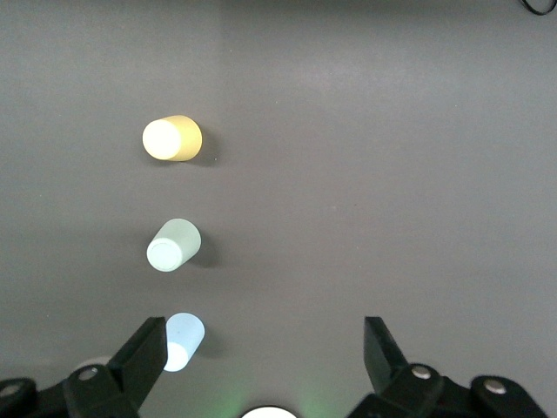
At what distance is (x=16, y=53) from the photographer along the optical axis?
529 millimetres

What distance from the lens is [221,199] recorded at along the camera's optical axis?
58.5cm

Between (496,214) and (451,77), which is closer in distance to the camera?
(451,77)

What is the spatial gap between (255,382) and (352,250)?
0.333 metres

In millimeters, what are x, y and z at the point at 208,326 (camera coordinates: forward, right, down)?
(642, -138, 223)

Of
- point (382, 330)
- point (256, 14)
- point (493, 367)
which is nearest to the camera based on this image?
point (382, 330)

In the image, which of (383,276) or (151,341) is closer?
(151,341)

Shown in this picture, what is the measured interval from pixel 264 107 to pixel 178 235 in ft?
0.816

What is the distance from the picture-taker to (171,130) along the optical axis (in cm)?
47.8

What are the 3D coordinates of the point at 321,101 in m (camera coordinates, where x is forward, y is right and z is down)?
(0.546, 0.066, -0.177)

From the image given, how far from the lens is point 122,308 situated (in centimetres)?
63.3

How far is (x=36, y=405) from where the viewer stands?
0.099 meters

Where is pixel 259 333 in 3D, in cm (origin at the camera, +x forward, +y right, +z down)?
(64.5, -4.0, 23.7)

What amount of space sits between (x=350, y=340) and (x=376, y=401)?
0.607m

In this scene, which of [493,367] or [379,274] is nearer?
[379,274]

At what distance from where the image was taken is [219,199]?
0.585 meters

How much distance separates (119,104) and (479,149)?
604 mm

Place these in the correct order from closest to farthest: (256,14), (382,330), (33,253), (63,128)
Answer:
(382,330)
(256,14)
(63,128)
(33,253)

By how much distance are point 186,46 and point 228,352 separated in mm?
551

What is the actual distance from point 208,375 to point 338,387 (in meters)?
0.262

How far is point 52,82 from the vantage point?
540 mm

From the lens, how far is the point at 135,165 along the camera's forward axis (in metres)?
0.571

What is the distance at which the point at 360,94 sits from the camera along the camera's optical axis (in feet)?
1.783
